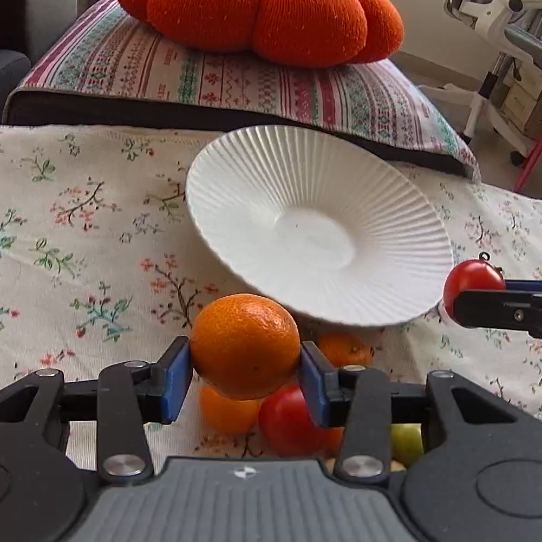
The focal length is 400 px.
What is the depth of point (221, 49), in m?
0.397
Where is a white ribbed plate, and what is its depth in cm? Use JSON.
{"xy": [302, 213], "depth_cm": 33.9}
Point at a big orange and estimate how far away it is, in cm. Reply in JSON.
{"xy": [245, 345], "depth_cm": 13.3}
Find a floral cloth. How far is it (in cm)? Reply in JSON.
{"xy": [40, 247], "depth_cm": 26.5}
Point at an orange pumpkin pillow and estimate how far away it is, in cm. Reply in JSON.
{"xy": [284, 7], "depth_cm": 34.0}
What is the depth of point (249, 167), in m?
0.330
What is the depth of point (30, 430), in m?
0.065
